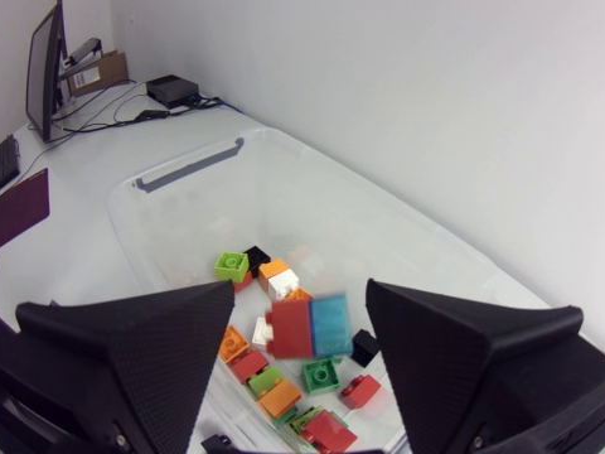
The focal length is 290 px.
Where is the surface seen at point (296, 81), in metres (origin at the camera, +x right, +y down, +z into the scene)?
(-0.013, -0.320, 0.574)

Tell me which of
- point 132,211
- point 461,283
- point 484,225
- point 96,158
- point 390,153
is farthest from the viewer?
point 96,158

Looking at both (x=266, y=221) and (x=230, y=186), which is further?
(x=266, y=221)

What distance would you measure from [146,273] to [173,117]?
0.726 meters

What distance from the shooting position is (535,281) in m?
0.373

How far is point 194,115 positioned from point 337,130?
0.439 m

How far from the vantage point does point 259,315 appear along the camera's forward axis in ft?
1.075

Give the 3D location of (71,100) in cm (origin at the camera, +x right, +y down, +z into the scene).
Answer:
(-108.4, -57.2, 91.1)

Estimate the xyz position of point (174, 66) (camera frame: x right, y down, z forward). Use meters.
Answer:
(-0.537, -0.664, 0.974)

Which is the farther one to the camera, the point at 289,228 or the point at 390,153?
the point at 390,153

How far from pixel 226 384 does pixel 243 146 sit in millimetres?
237

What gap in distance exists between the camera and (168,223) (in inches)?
10.58

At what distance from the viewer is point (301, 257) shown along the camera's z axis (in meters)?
0.329

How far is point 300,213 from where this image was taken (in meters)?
0.302

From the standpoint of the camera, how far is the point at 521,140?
1.015ft

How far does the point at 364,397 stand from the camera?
23.4cm

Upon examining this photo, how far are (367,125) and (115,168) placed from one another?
54.6 centimetres

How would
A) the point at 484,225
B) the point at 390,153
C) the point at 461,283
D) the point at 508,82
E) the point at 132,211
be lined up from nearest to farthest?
the point at 461,283 < the point at 132,211 < the point at 508,82 < the point at 484,225 < the point at 390,153

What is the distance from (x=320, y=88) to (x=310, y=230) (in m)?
0.373

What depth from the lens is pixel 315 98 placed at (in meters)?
0.561

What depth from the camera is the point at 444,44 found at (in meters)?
0.323

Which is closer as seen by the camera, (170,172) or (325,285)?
(170,172)

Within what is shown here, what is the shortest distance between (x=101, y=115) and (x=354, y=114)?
2.814ft
